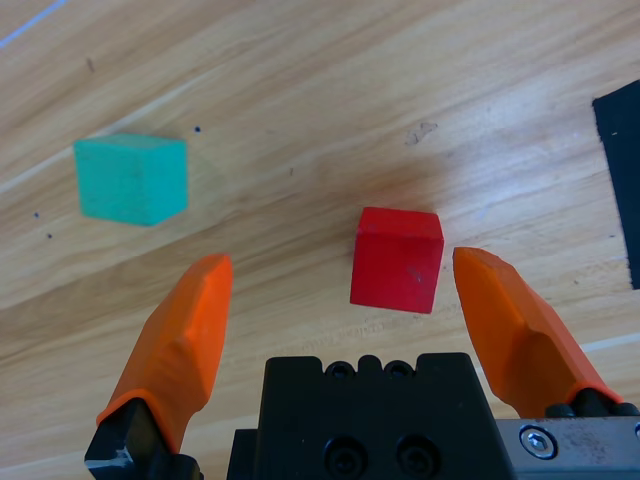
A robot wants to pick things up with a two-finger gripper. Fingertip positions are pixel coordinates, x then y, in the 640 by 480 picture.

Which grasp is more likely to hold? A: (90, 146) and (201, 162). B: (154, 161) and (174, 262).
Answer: A

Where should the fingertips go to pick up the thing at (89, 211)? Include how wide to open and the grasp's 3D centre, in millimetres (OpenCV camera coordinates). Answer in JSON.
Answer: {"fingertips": [[155, 119], [175, 227]], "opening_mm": 62, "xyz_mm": [-88, -38, 224]}

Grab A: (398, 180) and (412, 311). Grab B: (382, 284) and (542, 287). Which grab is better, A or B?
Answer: A

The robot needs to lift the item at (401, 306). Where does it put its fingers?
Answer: [[338, 244], [454, 254]]

